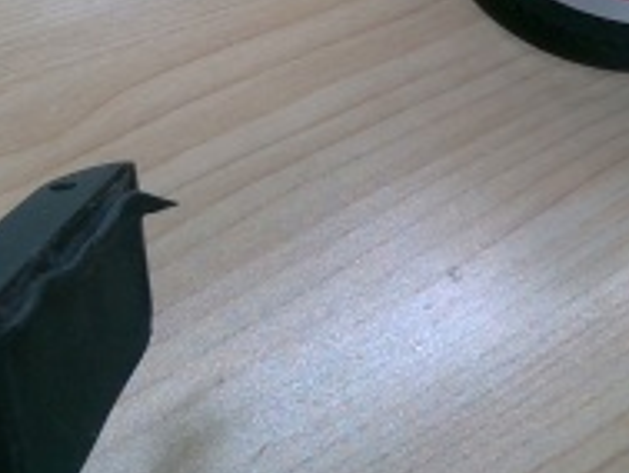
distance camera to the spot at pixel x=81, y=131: 161mm
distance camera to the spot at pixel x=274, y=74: 172mm
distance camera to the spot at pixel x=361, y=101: 168mm
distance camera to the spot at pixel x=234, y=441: 128mm
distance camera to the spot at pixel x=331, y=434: 128mm
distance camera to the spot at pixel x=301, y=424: 129mm
